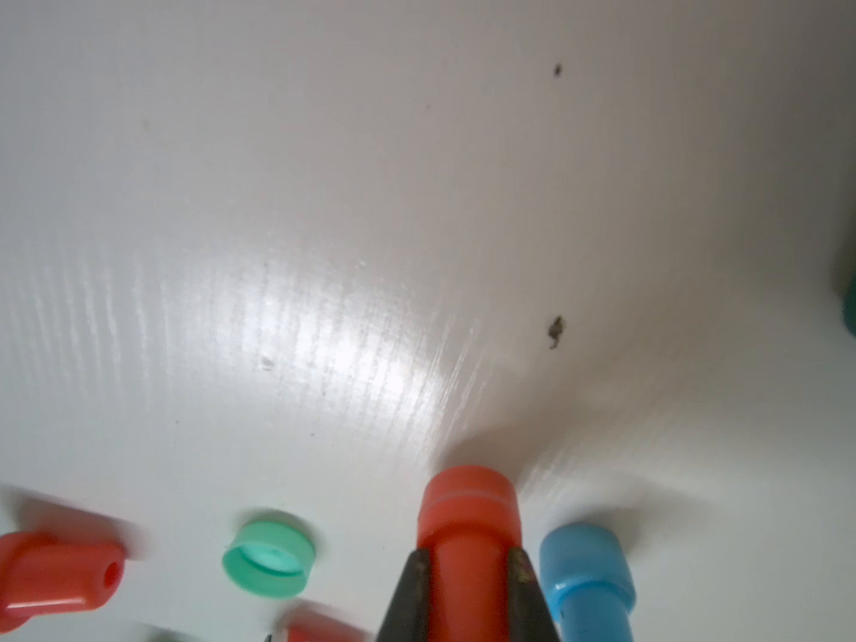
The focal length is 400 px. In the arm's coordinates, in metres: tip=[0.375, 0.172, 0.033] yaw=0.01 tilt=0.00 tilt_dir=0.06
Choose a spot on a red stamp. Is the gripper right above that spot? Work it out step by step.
Red stamp: pixel (468, 504)
Going straight down, the gripper lands at: (470, 579)
Gap right in the picture: about -0.001 m
Gap up in the picture: about 0.015 m
Picture right, in the arm's axes = (cos(yaw), sin(yaw)) = (cos(0.01), sin(0.01)) = (1.000, 0.010)
Picture up, in the arm's axes = (-sin(yaw), cos(yaw)) = (-0.010, 1.000)
Move = gap right * picture right + gap up * picture up = -0.001 * (1.000, 0.010) + 0.015 * (-0.010, 1.000) = (-0.001, 0.015) m
Target = tip + move = (0.375, 0.172) + (-0.001, 0.015) = (0.374, 0.187) m
Distance to move = sqrt((-0.001)^2 + 0.015^2) = 0.015 m
Lined up (within 0.02 m)? 0.015 < 0.02, so yes
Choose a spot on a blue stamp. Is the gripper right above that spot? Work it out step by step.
Blue stamp: pixel (586, 576)
Going straight down, the gripper lands at: (470, 579)
Gap right in the picture: about 0.032 m
Gap up in the picture: about -0.013 m
Picture right, in the arm's axes = (cos(yaw), sin(yaw)) = (cos(0.01), sin(0.01)) = (1.000, 0.010)
Picture up, in the arm's axes = (-sin(yaw), cos(yaw)) = (-0.010, 1.000)
Move = gap right * picture right + gap up * picture up = 0.032 * (1.000, 0.010) + (-0.013) * (-0.010, 1.000) = (0.032, -0.013) m
Target = tip + move = (0.375, 0.172) + (0.032, -0.013) = (0.407, 0.159) m
Distance to move = sqrt(0.032^2 + (-0.013)^2) = 0.035 m
Lined up (within 0.02 m)? 0.035 >= 0.02, so no
